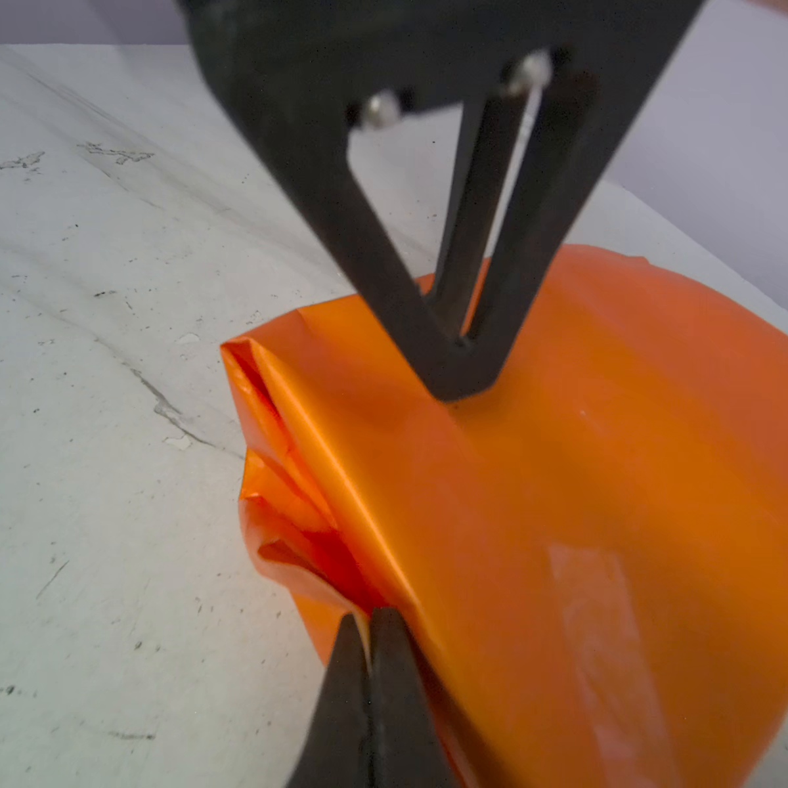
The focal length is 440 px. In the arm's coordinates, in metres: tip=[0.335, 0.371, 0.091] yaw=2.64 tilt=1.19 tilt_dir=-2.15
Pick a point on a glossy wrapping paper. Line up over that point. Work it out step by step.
Glossy wrapping paper: pixel (620, 529)
Going straight down, the gripper lands at: (367, 636)
Offset right in the image ~ 0.059 m
Offset up in the image ~ 0.021 m
Image right, in the arm's axes = (cos(yaw), sin(yaw)) = (cos(2.64), sin(2.64)) = (-0.877, 0.481)
Image up, in the arm's axes = (-sin(yaw), cos(yaw)) = (-0.481, -0.877)
Move = offset right * image right + offset up * image up = 0.059 * (-0.877, 0.481) + 0.021 * (-0.481, -0.877) = (-0.062, 0.010) m
Goal = tip + move = (0.335, 0.371) + (-0.062, 0.010) = (0.273, 0.381) m
Length of the move = sqrt((-0.062)**2 + 0.010**2) = 0.063 m
Lined up before moving (within 0.02 m)? 0.063 >= 0.02, so no
